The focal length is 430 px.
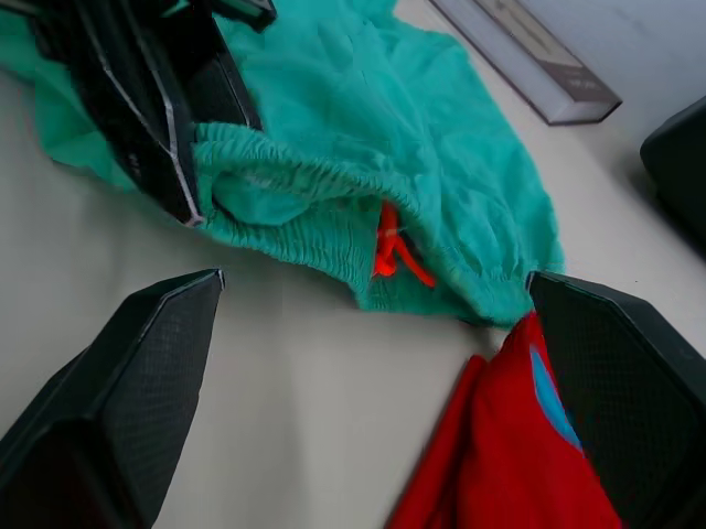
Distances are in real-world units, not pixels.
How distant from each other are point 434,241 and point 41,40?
135mm

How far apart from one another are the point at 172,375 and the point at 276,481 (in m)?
0.070

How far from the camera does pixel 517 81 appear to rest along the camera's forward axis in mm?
481

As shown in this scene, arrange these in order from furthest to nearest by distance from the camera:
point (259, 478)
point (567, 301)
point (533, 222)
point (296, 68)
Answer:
1. point (533, 222)
2. point (296, 68)
3. point (259, 478)
4. point (567, 301)

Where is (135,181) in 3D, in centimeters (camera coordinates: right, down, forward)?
(-6.0, -2.2, 11.6)

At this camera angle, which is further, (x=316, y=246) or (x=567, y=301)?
(x=316, y=246)

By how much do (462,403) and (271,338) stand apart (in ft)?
0.266

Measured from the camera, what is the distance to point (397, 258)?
0.608 feet

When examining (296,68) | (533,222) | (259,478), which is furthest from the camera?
(533,222)

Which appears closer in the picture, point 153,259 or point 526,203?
point 153,259

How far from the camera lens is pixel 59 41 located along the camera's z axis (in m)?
0.115

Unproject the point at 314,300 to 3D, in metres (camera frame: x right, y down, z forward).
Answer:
(-0.016, 0.015, 0.174)

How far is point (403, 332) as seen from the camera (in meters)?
0.185

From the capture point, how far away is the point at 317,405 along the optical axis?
0.147 meters

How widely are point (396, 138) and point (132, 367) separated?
13.7 centimetres

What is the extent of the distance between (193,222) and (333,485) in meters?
0.090

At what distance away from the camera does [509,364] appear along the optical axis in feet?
0.615

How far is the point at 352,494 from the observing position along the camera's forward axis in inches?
5.29

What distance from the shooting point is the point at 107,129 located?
0.112 metres

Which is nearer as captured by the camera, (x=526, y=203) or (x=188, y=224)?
(x=188, y=224)

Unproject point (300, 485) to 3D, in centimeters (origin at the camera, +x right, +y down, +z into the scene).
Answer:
(-1.7, 6.7, 12.9)

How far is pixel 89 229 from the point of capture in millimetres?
148

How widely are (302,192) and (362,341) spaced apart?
72mm
